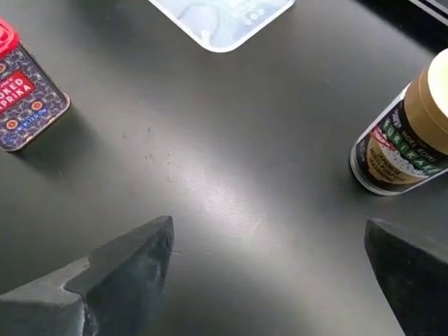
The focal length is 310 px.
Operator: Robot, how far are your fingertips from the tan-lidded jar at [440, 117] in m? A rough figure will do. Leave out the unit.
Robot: 0.12
